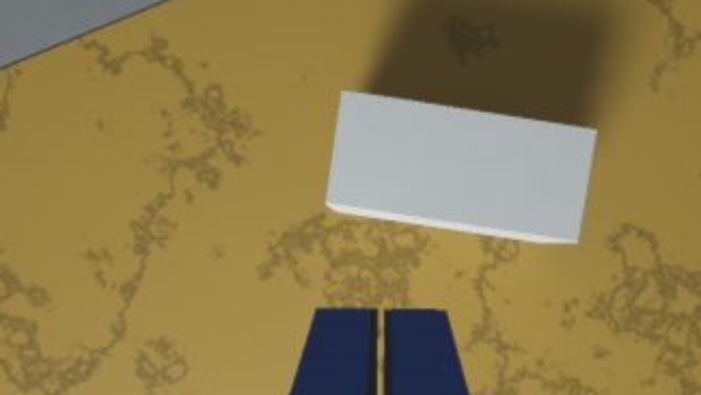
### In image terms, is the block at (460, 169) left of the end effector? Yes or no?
No.

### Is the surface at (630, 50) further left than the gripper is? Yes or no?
No.

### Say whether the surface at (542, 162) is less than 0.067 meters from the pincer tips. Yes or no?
No.

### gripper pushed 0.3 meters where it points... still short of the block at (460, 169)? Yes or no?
No.

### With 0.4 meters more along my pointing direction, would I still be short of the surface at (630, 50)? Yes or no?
No.

